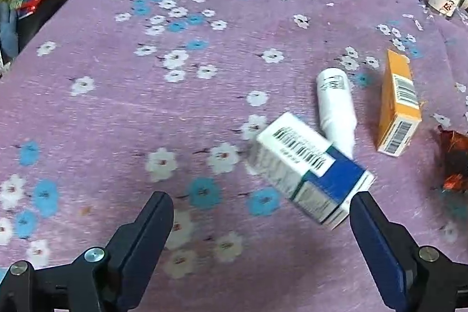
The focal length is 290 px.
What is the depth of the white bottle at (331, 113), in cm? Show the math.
True span ≈ 3.1 cm
Edges: (318, 116), (355, 110)
Span in pixels = √((355 - 318)² + (116 - 110)²) = 37 px
Distance = focal length · true span / span in pixels = 290 · 3.1 / 37 = 24.3 cm
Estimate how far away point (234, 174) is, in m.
0.199
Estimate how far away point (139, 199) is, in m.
0.171
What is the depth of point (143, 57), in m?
0.262
